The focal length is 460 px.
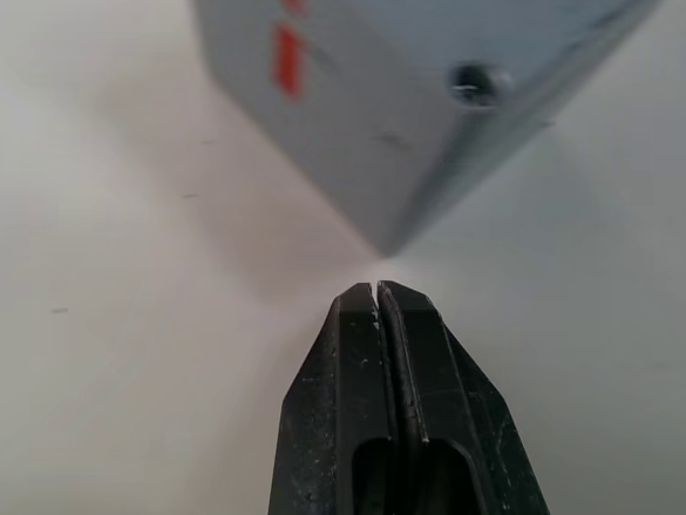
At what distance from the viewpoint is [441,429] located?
58 mm

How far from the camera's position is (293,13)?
0.077m

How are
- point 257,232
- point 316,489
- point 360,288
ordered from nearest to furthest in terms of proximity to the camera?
point 316,489, point 360,288, point 257,232

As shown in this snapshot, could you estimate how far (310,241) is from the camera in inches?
4.54

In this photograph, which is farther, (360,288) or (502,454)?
(360,288)

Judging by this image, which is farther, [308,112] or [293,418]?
[308,112]

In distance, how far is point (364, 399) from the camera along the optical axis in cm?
6.2

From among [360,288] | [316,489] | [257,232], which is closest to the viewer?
[316,489]

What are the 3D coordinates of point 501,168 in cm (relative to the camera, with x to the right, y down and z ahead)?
(4.5, -2.5, 13.1)

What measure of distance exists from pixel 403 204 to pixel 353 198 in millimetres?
20

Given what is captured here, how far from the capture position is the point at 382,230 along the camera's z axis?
0.107 m

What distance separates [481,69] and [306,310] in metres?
0.064

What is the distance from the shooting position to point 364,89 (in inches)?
2.93

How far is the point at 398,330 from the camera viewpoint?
74 mm

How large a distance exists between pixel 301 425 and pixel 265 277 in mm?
53

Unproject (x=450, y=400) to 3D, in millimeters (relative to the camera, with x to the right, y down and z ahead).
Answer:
(15, 19, 62)

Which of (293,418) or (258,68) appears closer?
(293,418)

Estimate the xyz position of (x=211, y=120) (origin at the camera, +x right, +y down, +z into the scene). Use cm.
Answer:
(-3.5, -3.7, 12.2)

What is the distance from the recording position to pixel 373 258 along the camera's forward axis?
0.116 meters

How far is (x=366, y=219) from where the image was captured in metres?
0.109

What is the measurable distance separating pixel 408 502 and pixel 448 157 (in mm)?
52
